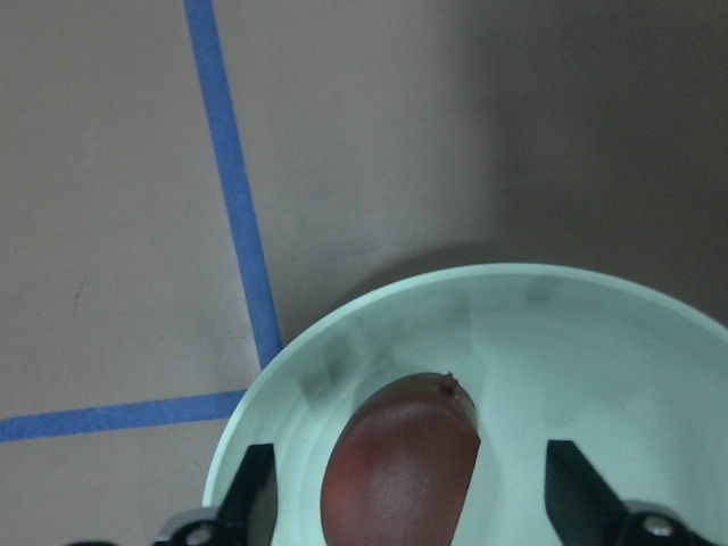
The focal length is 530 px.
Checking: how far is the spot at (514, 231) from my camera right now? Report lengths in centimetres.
17.4 cm

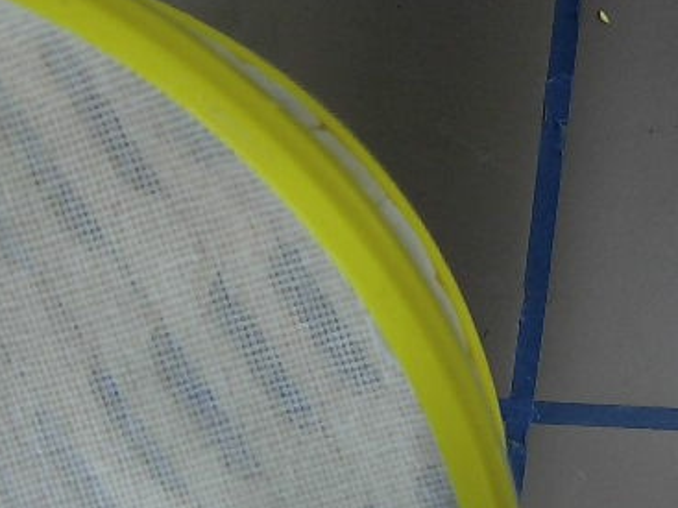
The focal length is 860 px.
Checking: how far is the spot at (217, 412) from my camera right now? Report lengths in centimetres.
16.2 cm

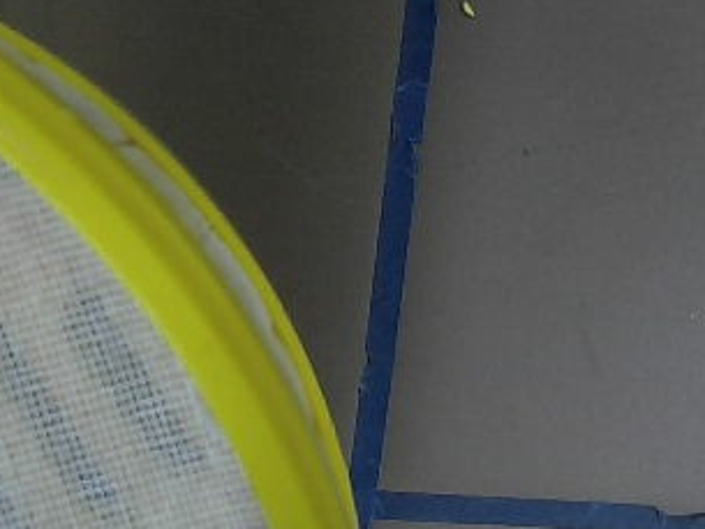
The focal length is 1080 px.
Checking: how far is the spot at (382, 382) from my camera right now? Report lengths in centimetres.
34.5 cm

